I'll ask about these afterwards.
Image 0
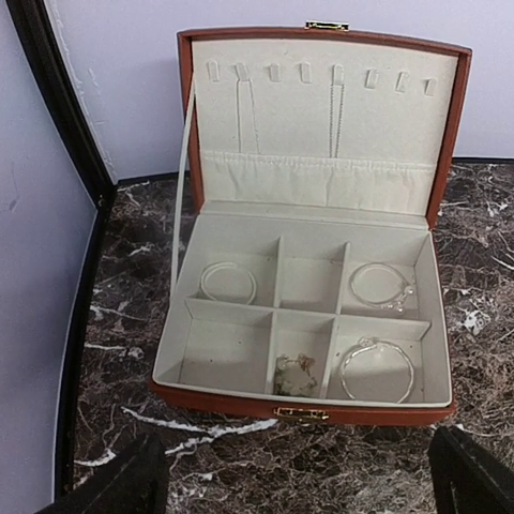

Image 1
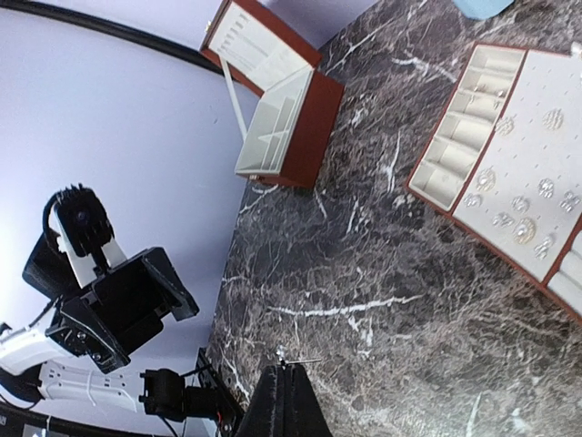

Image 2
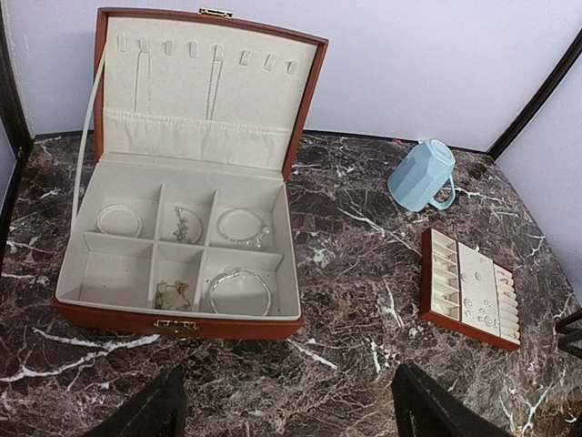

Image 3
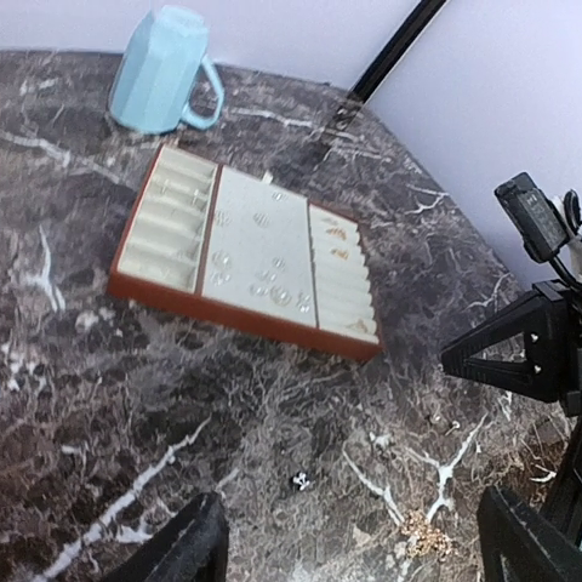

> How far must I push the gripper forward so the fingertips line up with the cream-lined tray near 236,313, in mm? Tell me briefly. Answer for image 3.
Something like 183 millimetres.
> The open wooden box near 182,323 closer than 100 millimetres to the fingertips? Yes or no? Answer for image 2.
No.
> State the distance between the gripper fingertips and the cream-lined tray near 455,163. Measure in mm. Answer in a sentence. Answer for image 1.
Distance is 212 millimetres.
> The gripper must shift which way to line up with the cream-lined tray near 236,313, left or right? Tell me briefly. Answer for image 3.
Left, that's it.
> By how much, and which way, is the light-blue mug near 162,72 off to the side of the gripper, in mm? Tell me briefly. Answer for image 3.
Maybe 168 millimetres left.
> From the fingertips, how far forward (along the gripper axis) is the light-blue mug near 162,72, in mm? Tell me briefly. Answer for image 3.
303 millimetres.
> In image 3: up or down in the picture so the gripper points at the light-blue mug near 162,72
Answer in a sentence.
That's a move up.
